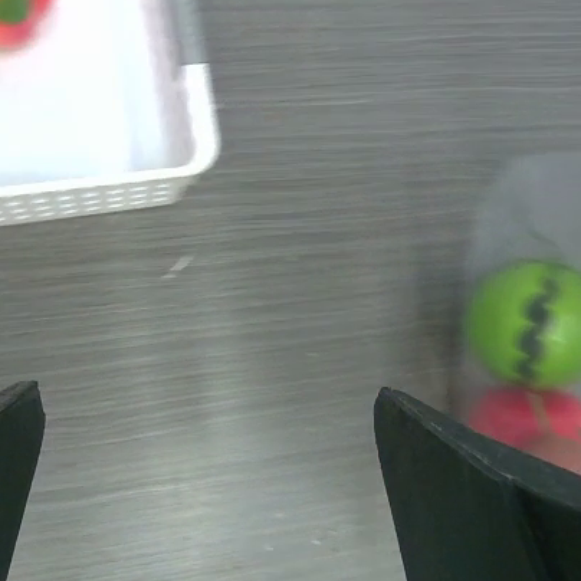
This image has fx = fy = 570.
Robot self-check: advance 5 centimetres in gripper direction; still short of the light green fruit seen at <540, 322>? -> Yes.
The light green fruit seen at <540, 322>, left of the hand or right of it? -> Right.
